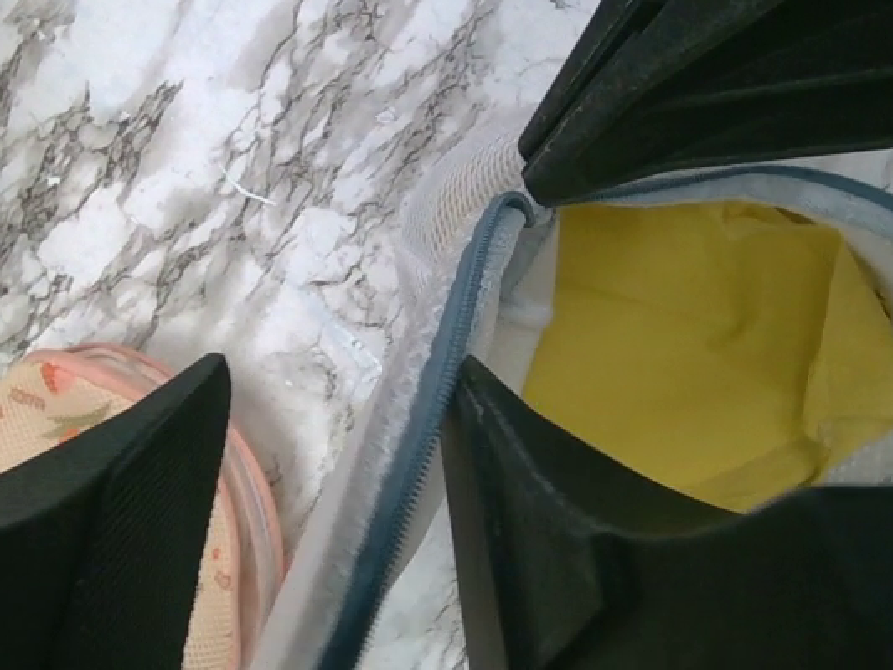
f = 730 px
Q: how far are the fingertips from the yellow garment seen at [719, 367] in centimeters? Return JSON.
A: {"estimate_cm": 18.3}
